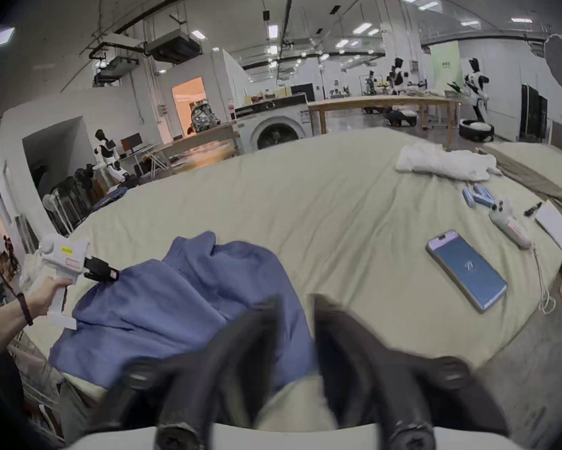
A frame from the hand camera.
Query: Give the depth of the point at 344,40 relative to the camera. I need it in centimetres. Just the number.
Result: 511.8
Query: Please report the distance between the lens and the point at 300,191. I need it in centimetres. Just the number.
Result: 51.6
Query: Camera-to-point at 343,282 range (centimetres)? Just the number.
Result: 26.9
